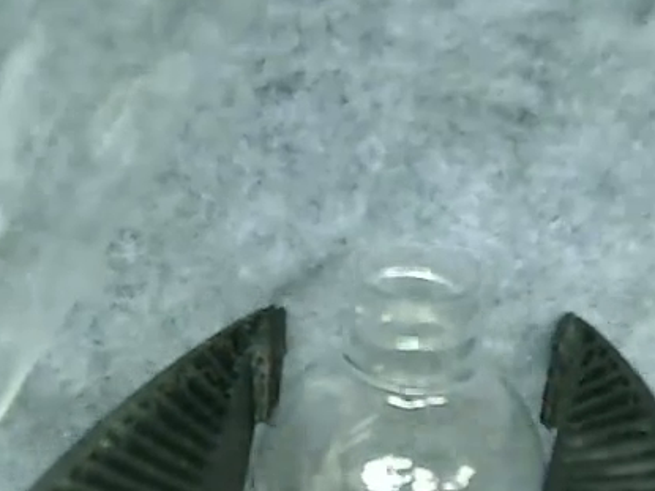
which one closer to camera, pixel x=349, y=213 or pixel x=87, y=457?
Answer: Pixel x=87, y=457
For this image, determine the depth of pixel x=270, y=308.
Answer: 11.6 centimeters
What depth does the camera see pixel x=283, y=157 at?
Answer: 10.6 centimeters
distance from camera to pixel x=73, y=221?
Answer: 11.3 centimeters
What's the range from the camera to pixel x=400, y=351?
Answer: 11.3 centimeters
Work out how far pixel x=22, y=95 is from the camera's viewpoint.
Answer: 10.4 centimeters
